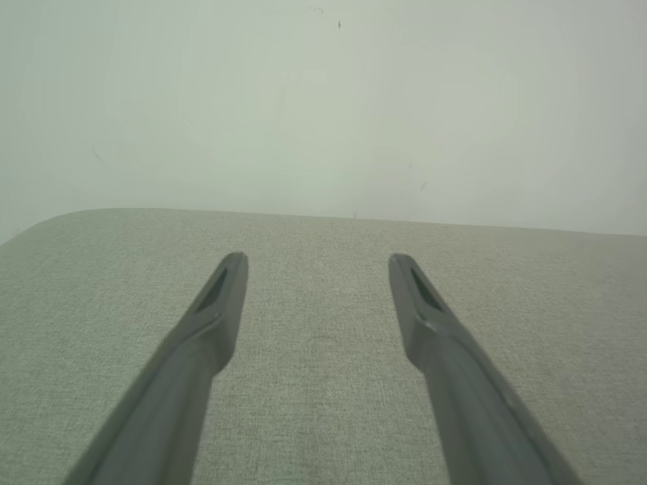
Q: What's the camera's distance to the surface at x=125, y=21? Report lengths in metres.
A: 0.515 m
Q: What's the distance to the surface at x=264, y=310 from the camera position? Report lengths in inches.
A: 11.3 in
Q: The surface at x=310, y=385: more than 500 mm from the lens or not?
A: No
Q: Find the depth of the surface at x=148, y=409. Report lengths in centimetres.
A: 5.9 cm
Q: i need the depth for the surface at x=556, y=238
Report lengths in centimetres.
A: 48.6 cm
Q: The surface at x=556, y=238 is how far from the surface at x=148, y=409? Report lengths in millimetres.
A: 551 mm
